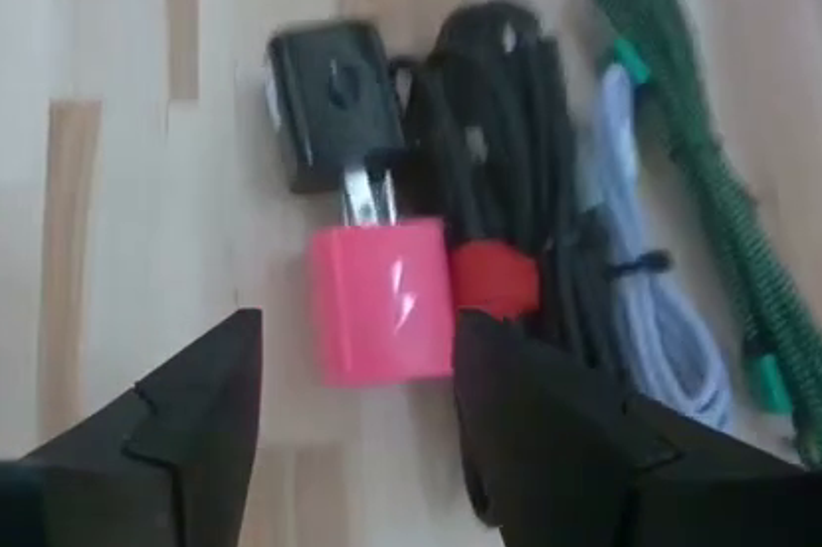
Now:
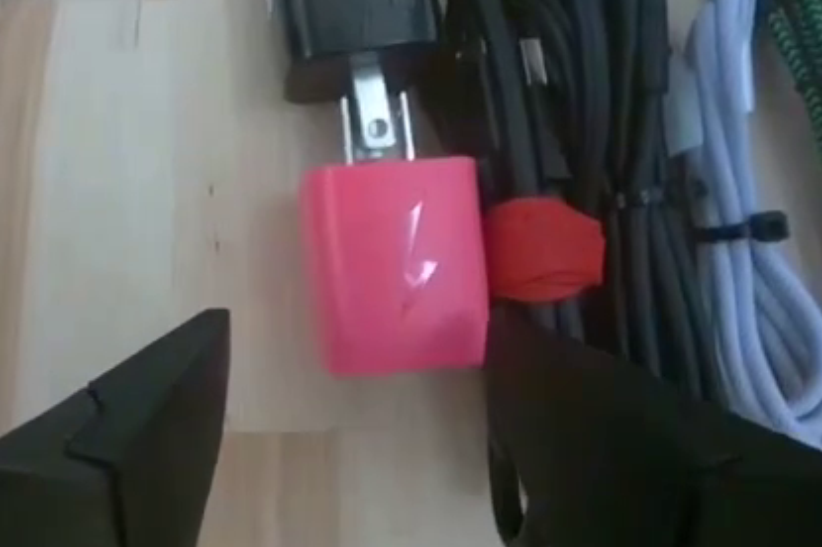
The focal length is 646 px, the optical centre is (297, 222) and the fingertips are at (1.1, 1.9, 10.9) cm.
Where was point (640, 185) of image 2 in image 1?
[562, 232]
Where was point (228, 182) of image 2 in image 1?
[244, 246]
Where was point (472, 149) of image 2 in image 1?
[435, 209]
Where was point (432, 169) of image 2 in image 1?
[410, 228]
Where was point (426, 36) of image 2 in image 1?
[398, 144]
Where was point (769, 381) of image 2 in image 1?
[672, 381]
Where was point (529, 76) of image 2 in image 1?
[473, 154]
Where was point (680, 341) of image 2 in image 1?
[601, 352]
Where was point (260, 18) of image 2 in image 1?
[264, 126]
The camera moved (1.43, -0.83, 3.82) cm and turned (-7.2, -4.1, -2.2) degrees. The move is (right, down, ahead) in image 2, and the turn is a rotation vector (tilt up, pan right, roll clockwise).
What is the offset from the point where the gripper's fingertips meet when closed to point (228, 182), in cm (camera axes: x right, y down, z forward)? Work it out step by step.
In image 1: (244, 246)
Lens distortion: small
Without the rotation = (244, 246) rotated by (7.2, 4.1, 2.2) degrees = (291, 164)
Disparity in x = 291 − 228 = 63 px
Pixels from centre = 291 − 297 = -6 px
Depth = (focal length × move right − pixels from centre × move ahead) ÷ disparity = (646 × 1.43 − (-6) × 3.82) ÷ 63 = (923.78 − (-22.92)) ÷ 63 = 946.7 ÷ 63 = 15.0 cm
Right of the camera = (x − centre x) × depth ÷ focal length = (228 − 297) × 15.0 ÷ 646 = -1.6 cm
Down from the camera = (y − centre y) × depth ÷ focal length = (182 − 222) × 15.0 ÷ 646 = -0.9 cm
From the fingertips = (right, down, depth) − fingertips = (-1.6, -0.9, 15.0) − (1.1, 1.9, 10.9) = (-2.7, -2.8, 4.1) cm
Is that point where the fingertips would close? no
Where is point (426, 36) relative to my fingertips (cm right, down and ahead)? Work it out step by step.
In image 1: (398, 144)
Lens distortion: small
Without the rotation = (398, 144) rotated by (7.2, 4.1, 2.2) degrees = (454, 63)
Disparity in x = 454 − 426 = 28 px
Pixels from centre = 454 − 297 = 157 px
Depth = (focal length × move right − pixels from centre × move ahead) ÷ disparity = (646 × 1.43 − 157 × 3.82) ÷ 28 = (923.78 − 599.74) ÷ 28 = 324.04 ÷ 28 = 11.6 cm
Right of the camera = (x − centre x) × depth ÷ focal length = (426 − 297) × 11.6 ÷ 646 = 2.3 cm
Down from the camera = (y − centre y) × depth ÷ focal length = (36 − 222) × 11.6 ÷ 646 = -3.3 cm
From the fingertips = (right, down, depth) − fingertips = (2.3, -3.3, 11.6) − (1.1, 1.9, 10.9) = (1.2, -5.2, 0.7) cm
Is that point where the fingertips would close? no
